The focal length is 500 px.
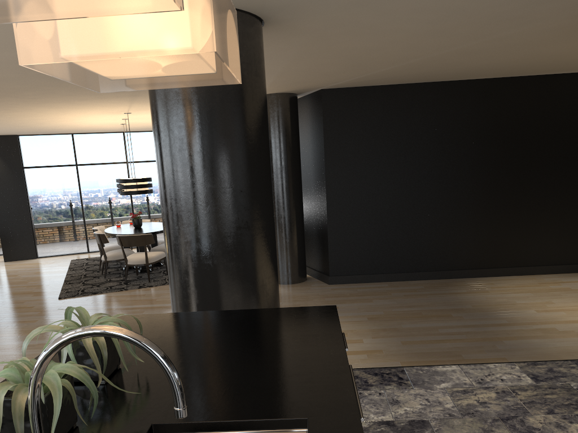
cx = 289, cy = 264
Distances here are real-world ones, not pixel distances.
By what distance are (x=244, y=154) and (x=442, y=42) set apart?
2.35m

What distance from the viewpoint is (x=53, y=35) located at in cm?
134

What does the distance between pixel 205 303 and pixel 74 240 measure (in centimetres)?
937

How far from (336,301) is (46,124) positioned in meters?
6.55

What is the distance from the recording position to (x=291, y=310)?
2.32 metres

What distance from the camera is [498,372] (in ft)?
11.5

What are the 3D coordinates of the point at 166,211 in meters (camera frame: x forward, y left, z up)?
(3.30, 0.81, 0.35)

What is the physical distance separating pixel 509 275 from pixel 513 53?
3.20 m

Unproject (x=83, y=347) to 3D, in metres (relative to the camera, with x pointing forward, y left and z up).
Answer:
(1.61, 0.66, -0.27)

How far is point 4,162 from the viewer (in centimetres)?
1076

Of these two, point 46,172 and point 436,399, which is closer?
point 436,399

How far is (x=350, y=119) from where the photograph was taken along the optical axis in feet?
22.4

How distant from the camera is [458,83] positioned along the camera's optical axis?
6.69 m

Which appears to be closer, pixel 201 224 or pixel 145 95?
pixel 201 224

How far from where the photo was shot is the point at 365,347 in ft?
15.5

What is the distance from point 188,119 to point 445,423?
2.41 m

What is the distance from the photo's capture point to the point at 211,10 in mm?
1320

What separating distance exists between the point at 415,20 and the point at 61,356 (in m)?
3.41

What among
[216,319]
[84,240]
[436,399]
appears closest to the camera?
[216,319]

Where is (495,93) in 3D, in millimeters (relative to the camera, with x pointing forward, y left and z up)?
(6695, -2780, 2299)

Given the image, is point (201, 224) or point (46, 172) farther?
point (46, 172)

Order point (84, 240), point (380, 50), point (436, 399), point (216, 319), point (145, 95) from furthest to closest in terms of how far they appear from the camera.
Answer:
point (84, 240), point (145, 95), point (380, 50), point (436, 399), point (216, 319)

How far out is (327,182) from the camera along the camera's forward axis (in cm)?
700
